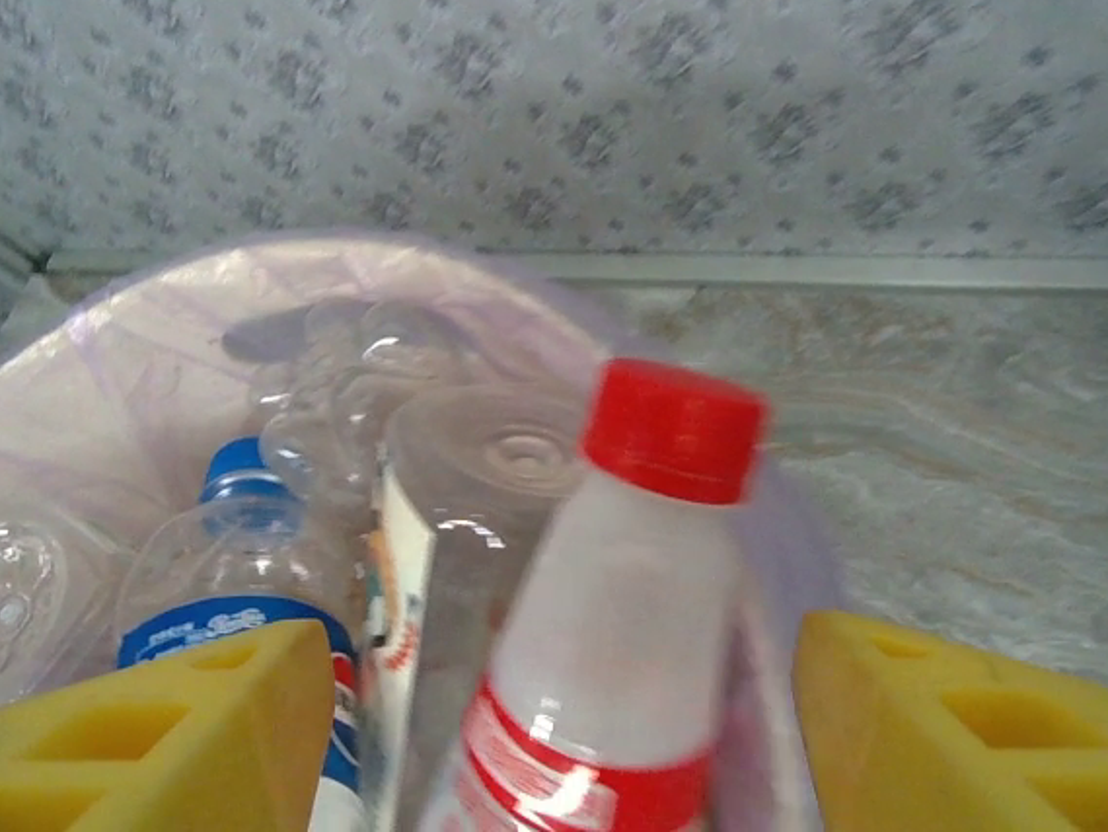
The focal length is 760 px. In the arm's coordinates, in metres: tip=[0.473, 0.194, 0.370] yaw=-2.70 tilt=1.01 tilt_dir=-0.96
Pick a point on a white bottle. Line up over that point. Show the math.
White bottle: at (589, 723)
Where the gripper would land: (621, 692)
Offset right in the image ≈ -0.005 m
Offset up in the image ≈ -0.004 m
Image right, in the arm's axes = (cos(yaw), sin(yaw)) = (cos(-2.70), sin(-2.70)) = (-0.904, -0.427)
Image up, in the arm's axes = (-sin(yaw), cos(yaw)) = (0.427, -0.904)
Move = offset right × image right + offset up × image up = -0.005 × (-0.904, -0.427) + (-0.004) × (0.427, -0.904) = (0.003, 0.006) m
Goal = tip + move = (0.473, 0.194) + (0.003, 0.006) = (0.476, 0.200) m
Distance to move = √(0.003² + 0.006²) = 0.007 m
Lined up before moving (within 0.02 m)? 0.007 < 0.02, so yes
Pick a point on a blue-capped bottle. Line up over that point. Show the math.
Blue-capped bottle: at (244, 560)
Where the gripper would land: (621, 692)
Offset right in the image ≈ -0.101 m
Offset up in the image ≈ 0.040 m
Image right, in the arm's axes = (cos(yaw), sin(yaw)) = (cos(-2.70), sin(-2.70)) = (-0.904, -0.427)
Image up, in the arm's axes = (-sin(yaw), cos(yaw)) = (0.427, -0.904)
Move = offset right × image right + offset up × image up = -0.101 × (-0.904, -0.427) + 0.040 × (0.427, -0.904) = (0.108, 0.007) m
Goal = tip + move = (0.473, 0.194) + (0.108, 0.007) = (0.581, 0.201) m
Distance to move = √(0.108² + 0.007²) = 0.108 m
Lined up before moving (within 0.02 m)? 0.108 ≥ 0.02, so no
